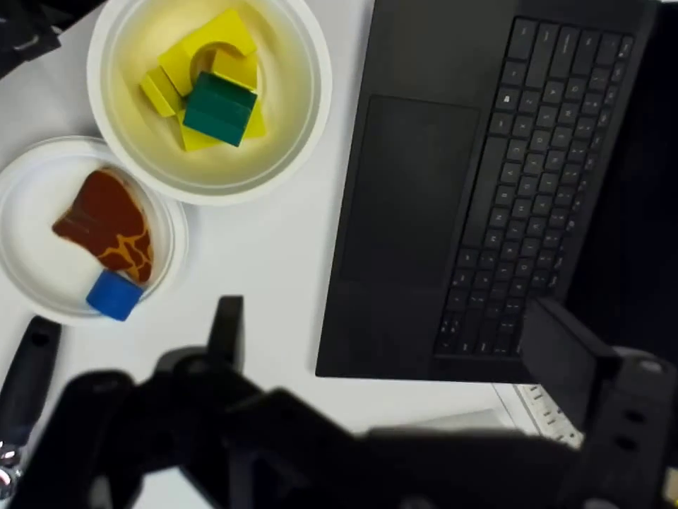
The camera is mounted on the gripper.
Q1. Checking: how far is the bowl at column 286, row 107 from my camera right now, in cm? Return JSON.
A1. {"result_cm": 37.8}

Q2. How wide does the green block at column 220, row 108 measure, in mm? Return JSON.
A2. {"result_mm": 42}

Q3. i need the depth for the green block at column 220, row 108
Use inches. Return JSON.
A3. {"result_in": 13.2}

